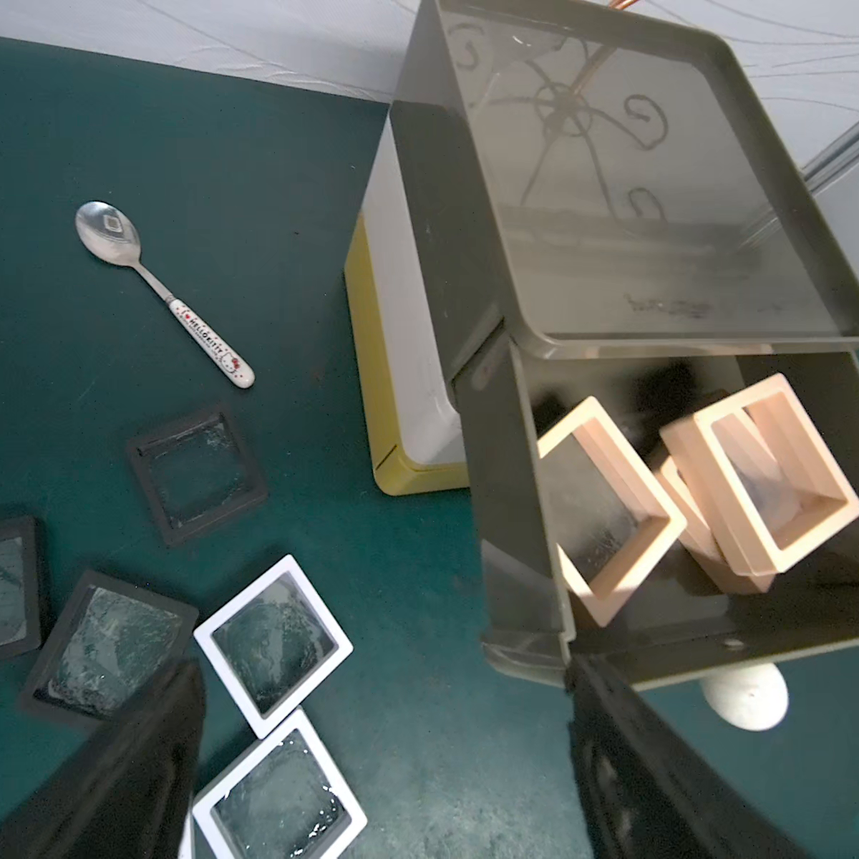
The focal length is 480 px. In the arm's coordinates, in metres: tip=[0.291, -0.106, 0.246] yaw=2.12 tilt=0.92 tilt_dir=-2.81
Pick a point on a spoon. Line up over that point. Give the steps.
Spoon: at (109, 237)
Spot straight below the gripper: (286, 659)
Error right in the picture ~ -0.150 m
Error up in the picture ~ 0.262 m
Picture right, in the arm's axes = (cos(yaw), sin(yaw)) = (cos(2.12), sin(2.12)) = (-0.522, 0.853)
Picture up, in the arm's axes = (-sin(yaw), cos(yaw)) = (-0.853, -0.522)
Move = error right * picture right + error up * picture up = -0.150 * (-0.522, 0.853) + 0.262 * (-0.853, -0.522) = (-0.145, -0.265) m
Goal = tip + move = (0.291, -0.106) + (-0.145, -0.265) = (0.146, -0.371) m
Distance to move = sqrt((-0.145)**2 + (-0.265)**2) = 0.302 m
Already lined up (within 0.02 m)? 0.302 >= 0.02, so no
